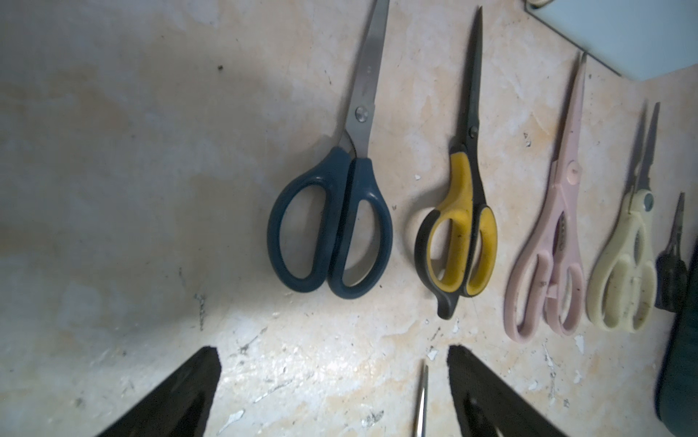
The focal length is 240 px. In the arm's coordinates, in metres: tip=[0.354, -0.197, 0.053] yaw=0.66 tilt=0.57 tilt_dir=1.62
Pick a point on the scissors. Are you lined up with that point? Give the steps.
Scissors: pixel (343, 175)
Where the gripper would land: (315, 319)
Error right in the picture: about 0.010 m
Error up in the picture: about 0.070 m
Picture right, in the arm's axes = (cos(yaw), sin(yaw)) = (cos(0.66), sin(0.66)) = (0.790, 0.613)
Picture up, in the arm's axes = (-sin(yaw), cos(yaw)) = (-0.613, 0.790)
Move = error right * picture right + error up * picture up = 0.010 * (0.790, 0.613) + 0.070 * (-0.613, 0.790) = (-0.035, 0.061) m
New position = tip + move = (0.354, -0.197) + (-0.035, 0.061) = (0.319, -0.136) m
Length of the move = sqrt((-0.035)^2 + 0.061^2) = 0.070 m
Lined up (within 0.02 m)? 0.070 >= 0.02, so no
